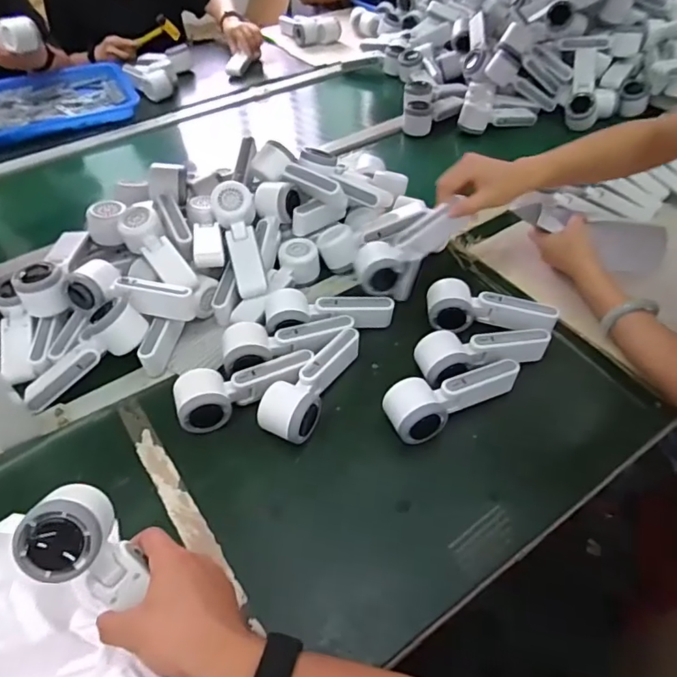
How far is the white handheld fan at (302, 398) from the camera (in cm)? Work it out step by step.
Endpoints: (347, 327), (281, 438)
Actual size: about 15.5 cm
Size in the image = sqrt((347 - 281)^2 + (438 - 327)^2) = 129 px
Focal length: about 530 px
Depth = focal length * actual size / size in the image = 530 * 15.5 / 129 = 63.7 cm
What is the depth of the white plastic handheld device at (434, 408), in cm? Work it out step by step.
Endpoints: (395, 432), (515, 361)
Actual size: about 16.3 cm
Size in the image = sqrt((515 - 395)^2 + (432 - 361)^2) = 139 px
Depth = focal length * actual size / size in the image = 530 * 16.3 / 139 = 62.2 cm
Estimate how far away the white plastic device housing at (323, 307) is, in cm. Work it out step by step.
Endpoints: (265, 311), (394, 306)
Actual size: about 17.3 cm
Size in the image = sqrt((394 - 265)^2 + (311 - 306)^2) = 129 px
Depth = focal length * actual size / size in the image = 530 * 17.3 / 129 = 71.1 cm
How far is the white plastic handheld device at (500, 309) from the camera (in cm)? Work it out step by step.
Endpoints: (425, 299), (554, 326)
Actual size: about 17.4 cm
Size in the image = sqrt((554 - 425)^2 + (326 - 299)^2) = 132 px
Depth = focal length * actual size / size in the image = 530 * 17.4 / 132 = 69.9 cm
